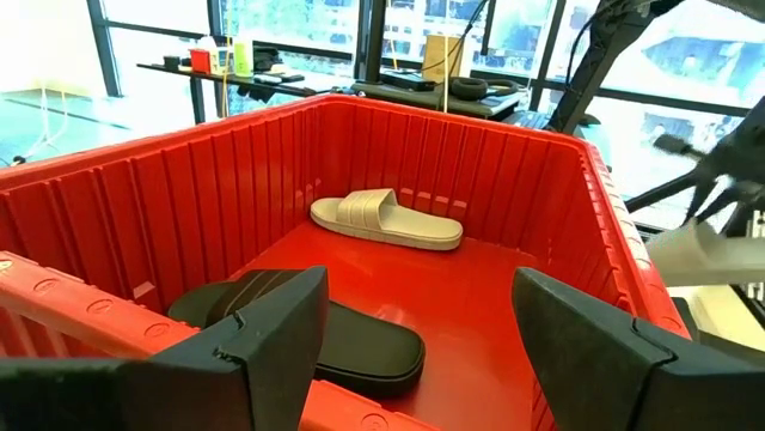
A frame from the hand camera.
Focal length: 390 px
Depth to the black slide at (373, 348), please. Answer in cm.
37.1 cm
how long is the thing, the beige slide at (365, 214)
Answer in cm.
25.2 cm
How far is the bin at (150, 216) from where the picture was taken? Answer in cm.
34.8 cm
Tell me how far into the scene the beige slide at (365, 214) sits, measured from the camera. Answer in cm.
60.5 cm
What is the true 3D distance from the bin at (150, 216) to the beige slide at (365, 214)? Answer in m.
0.314 m
